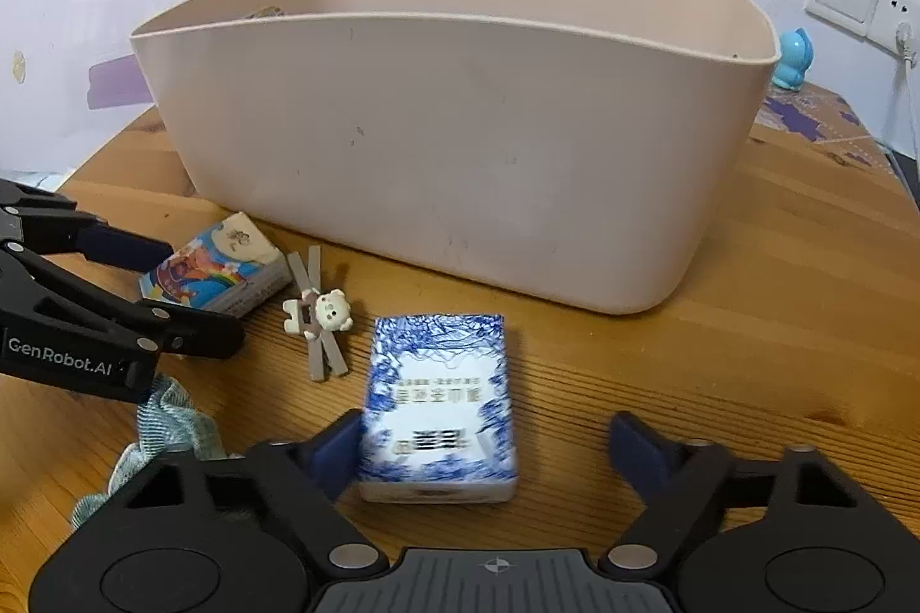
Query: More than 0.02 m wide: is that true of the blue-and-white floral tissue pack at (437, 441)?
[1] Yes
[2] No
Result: 1
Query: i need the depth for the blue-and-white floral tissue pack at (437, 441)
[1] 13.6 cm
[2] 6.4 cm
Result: 1
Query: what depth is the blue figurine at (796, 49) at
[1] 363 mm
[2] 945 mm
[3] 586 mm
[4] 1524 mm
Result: 1
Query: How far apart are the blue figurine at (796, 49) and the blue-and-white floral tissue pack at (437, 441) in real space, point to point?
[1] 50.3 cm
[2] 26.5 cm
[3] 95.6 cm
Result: 1
